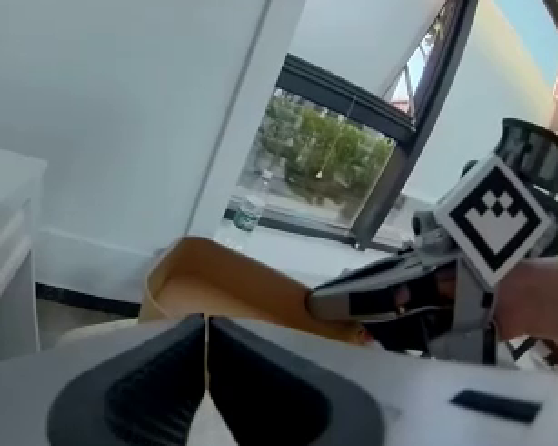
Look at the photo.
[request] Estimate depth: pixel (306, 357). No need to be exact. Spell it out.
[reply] eighty millimetres
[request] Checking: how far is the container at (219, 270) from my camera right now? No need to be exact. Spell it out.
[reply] two hundred forty-five millimetres
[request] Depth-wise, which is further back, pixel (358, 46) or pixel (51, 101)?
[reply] pixel (358, 46)
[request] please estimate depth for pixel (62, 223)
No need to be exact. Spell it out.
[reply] seven hundred three millimetres
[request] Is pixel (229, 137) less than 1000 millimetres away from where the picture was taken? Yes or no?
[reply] yes
